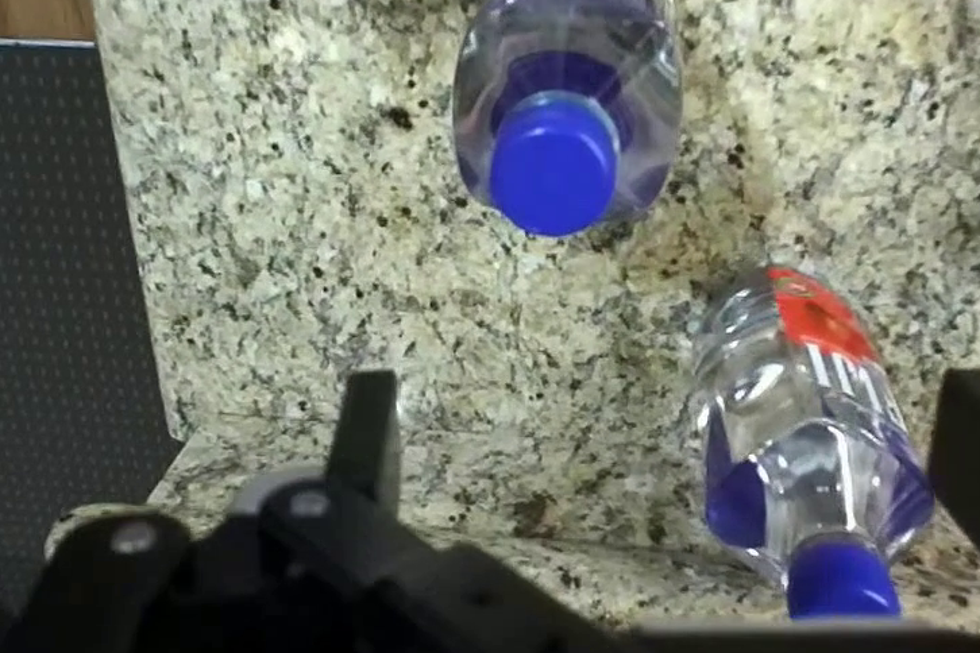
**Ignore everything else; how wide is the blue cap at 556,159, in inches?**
1.1 in.

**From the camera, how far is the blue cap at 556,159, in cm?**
22.6 cm.

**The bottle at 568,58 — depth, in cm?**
24.4 cm.

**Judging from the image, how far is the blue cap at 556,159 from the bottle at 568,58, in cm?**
3.4 cm.

